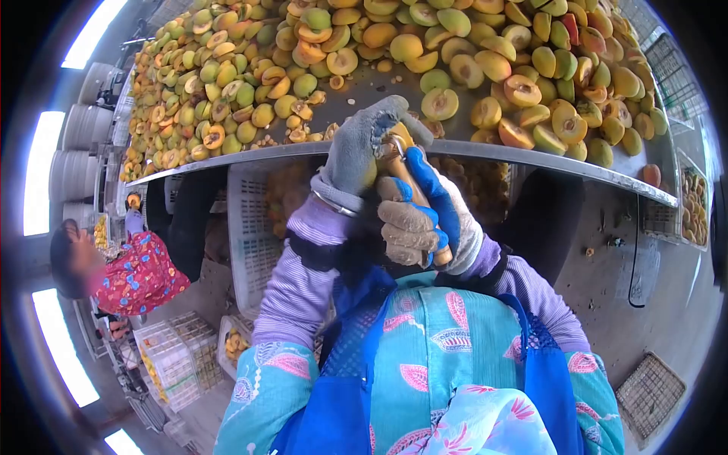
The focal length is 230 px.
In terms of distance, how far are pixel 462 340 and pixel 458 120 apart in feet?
1.184

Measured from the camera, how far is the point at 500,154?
282 mm

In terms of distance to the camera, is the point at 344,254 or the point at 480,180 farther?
the point at 480,180

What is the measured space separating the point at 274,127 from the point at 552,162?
54.1 centimetres

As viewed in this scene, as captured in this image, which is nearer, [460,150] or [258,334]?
[258,334]

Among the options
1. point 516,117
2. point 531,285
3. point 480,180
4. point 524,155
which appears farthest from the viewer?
point 480,180

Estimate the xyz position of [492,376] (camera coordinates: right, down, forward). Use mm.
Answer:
(102, 124, 155)

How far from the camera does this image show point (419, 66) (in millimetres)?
323

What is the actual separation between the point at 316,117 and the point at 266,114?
0.414ft

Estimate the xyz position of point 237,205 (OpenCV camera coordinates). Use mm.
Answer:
(-455, -95, 673)

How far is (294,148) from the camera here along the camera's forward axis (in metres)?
0.372

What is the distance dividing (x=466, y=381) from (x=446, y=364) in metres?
0.027

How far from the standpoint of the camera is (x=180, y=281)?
0.685 m

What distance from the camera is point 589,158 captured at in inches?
10.40

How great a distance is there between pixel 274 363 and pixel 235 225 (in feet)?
1.996

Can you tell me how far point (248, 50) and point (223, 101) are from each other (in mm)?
161

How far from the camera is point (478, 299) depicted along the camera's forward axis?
0.230m

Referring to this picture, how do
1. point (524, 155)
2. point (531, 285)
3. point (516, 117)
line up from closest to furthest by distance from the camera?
1. point (531, 285)
2. point (524, 155)
3. point (516, 117)

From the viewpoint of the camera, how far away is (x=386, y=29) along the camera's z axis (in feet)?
0.975

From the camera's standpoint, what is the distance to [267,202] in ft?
2.696

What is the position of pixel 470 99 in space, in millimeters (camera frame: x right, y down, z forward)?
(173, -243, 345)

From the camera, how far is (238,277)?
66.2 cm

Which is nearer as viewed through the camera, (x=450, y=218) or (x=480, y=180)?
(x=450, y=218)
